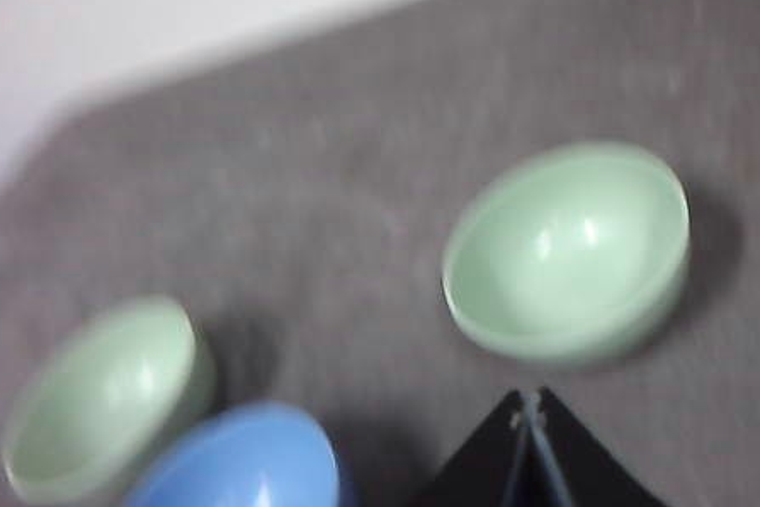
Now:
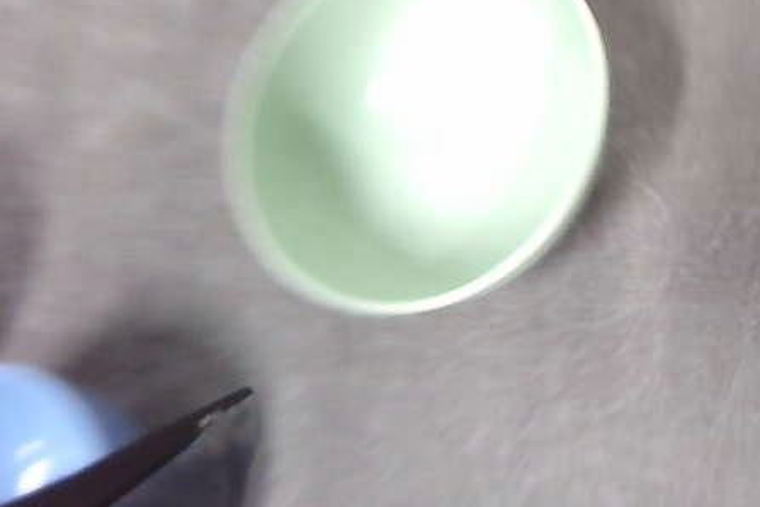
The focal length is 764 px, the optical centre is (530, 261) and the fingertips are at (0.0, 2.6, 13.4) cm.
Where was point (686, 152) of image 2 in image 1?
[748, 282]
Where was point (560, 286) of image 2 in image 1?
[660, 366]
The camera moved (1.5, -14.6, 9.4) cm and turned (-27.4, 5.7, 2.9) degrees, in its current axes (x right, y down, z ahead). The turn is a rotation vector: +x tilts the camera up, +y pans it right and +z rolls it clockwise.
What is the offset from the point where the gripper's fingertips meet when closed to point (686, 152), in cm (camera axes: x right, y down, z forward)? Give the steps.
In image 1: (748, 282)
Lens distortion: small
With the camera's turn undone = (748, 282) rotated by (27.4, -5.7, -2.9) degrees = (677, -115)
Parallax in y = -115 - 152 = -267 px
Pixels from centre = -115 - 261 = -376 px
Depth = (focal length × move down - pixels from centre × move ahead) / parallax = (764 × (-14.6) - (-376) × 9.4) / (-267) = (-11154.4 - (-3534.4)) / (-267) = -7620 / (-267) = 28.5 cm
Right of the camera = (x - centre x) × depth / focal length = (686 - 530) × 28.5 / 764 = 5.8 cm
Down from the camera = (y - centre y) × depth / focal length = (152 - 261) × 28.5 / 764 = -4.1 cm
From the fingertips = (right, down, depth) - fingertips = (5.8, -4.1, 28.5) - (0.0, 2.6, 13.4) = (5.8, -6.7, 15.1) cm
Between the fingers? no
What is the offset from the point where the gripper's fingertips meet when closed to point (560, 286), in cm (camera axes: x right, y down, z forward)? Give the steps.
In image 1: (660, 366)
Lens distortion: small
With the camera's turn undone = (660, 366) rotated by (27.4, -5.7, -2.9) degrees = (582, -15)
Parallax in y = -15 - 286 = -301 px
Pixels from centre = -15 - 261 = -276 px
Depth = (focal length × move down - pixels from centre × move ahead) / parallax = (764 × (-14.6) - (-276) × 9.4) / (-301) = (-11154.4 - (-2594.4)) / (-301) = -8560 / (-301) = 28.4 cm
Right of the camera = (x - centre x) × depth / focal length = (560 - 530) × 28.4 / 764 = 1.1 cm
Down from the camera = (y - centre y) × depth / focal length = (286 - 261) × 28.4 / 764 = 0.9 cm
From the fingertips = (right, down, depth) - fingertips = (1.1, 0.9, 28.4) - (0.0, 2.6, 13.4) = (1.1, -1.7, 15.0) cm
Between the fingers? no
